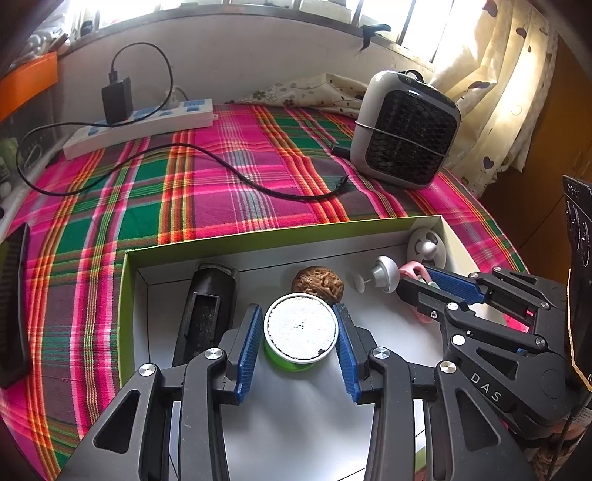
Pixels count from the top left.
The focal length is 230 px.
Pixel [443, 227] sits 173 mm from the camera.
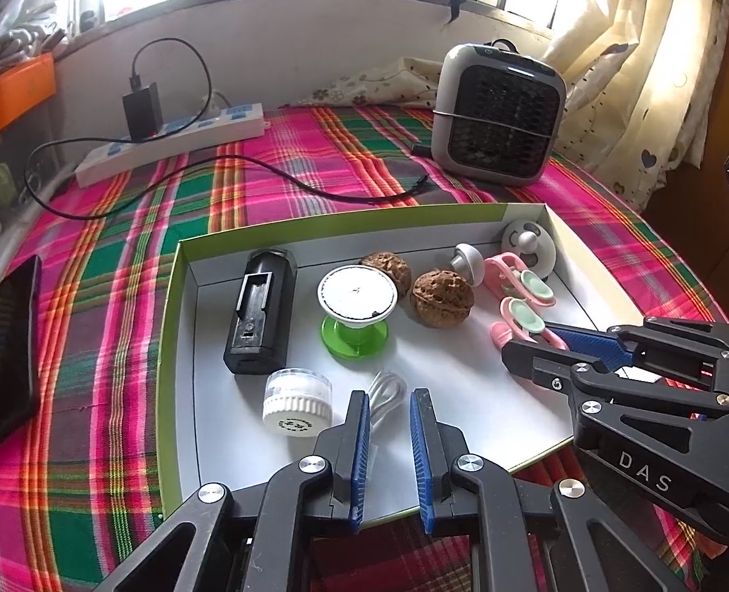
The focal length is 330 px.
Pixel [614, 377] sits 94 mm from the camera.
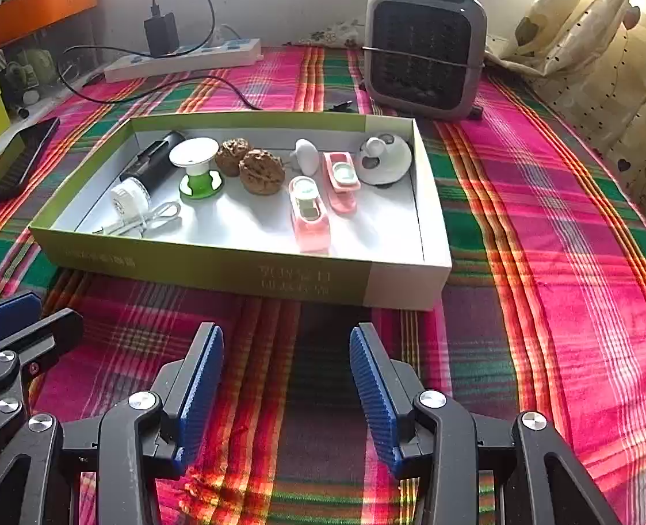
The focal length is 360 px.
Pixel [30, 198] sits 241 mm from the camera.
